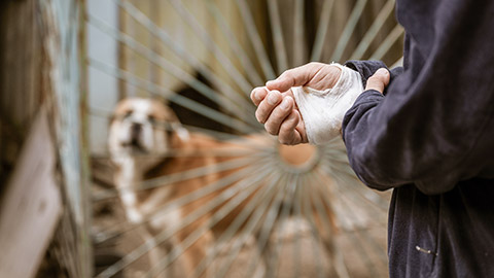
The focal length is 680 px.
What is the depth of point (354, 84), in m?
0.79
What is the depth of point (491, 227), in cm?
65.3
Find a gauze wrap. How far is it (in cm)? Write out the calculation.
Location: (327, 105)
Opposite edges: (307, 138), (355, 71)
Apparent span = sqrt((355 - 307)^2 + (138 - 71)^2) = 82 px
Physical span: about 9.5 cm
Distance = focal length * physical span / apparent span = 680 * 9.5 / 82 = 78.8 cm
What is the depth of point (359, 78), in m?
0.80
